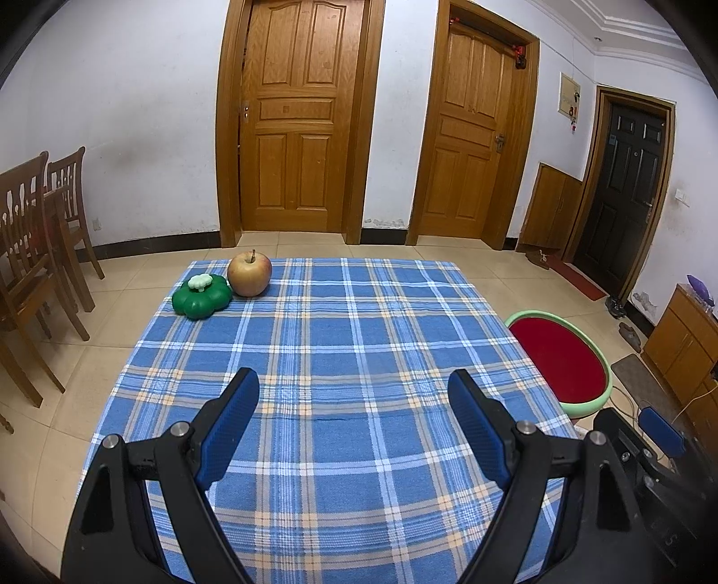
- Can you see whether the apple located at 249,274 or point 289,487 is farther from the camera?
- Farther: the apple located at 249,274
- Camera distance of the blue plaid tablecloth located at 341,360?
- Maybe 31.3 centimetres.
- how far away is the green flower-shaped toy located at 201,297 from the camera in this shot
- 34.2 centimetres or so.
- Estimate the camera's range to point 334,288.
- 43.9 centimetres, roughly.
